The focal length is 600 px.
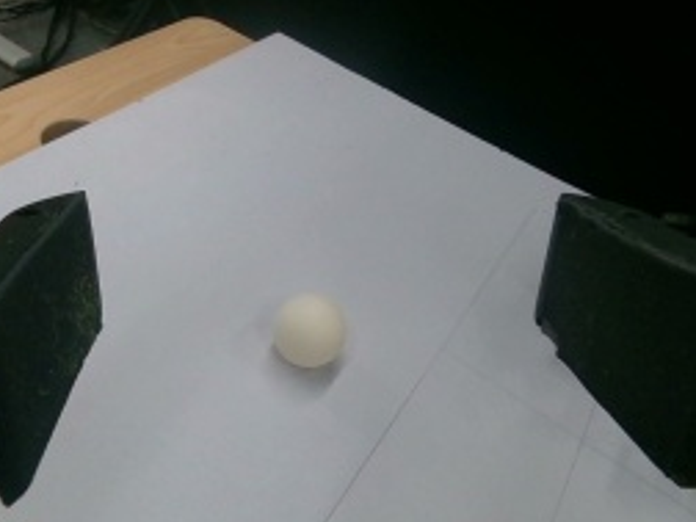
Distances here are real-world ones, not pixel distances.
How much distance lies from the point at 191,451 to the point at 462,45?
3.616 feet

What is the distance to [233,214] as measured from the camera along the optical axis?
40.7 centimetres

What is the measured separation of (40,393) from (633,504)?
33.9 centimetres

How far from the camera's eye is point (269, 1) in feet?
4.869

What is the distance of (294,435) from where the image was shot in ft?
0.994

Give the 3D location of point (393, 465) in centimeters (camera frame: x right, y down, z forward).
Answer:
(2.3, 10.5, 30.7)

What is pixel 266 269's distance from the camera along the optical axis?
380 millimetres

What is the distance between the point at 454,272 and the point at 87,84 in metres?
0.352

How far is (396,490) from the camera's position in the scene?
0.298 m

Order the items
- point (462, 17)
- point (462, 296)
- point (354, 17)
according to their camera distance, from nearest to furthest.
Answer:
point (462, 296)
point (462, 17)
point (354, 17)

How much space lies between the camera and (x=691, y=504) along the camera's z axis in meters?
0.344

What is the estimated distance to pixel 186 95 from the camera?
0.496m

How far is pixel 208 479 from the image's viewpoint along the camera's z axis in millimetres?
273

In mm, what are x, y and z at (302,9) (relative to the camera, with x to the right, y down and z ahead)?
(-111, -595, 1434)

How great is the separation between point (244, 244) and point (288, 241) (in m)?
0.031

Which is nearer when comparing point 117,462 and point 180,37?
point 117,462

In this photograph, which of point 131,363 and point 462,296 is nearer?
point 131,363

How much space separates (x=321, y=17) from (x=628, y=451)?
126.9 centimetres

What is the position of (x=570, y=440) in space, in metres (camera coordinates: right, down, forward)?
(0.125, 0.102, 0.351)

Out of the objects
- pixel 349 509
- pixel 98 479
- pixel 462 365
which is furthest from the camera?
pixel 462 365

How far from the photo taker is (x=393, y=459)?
1.016ft

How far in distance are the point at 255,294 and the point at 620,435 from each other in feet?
0.752
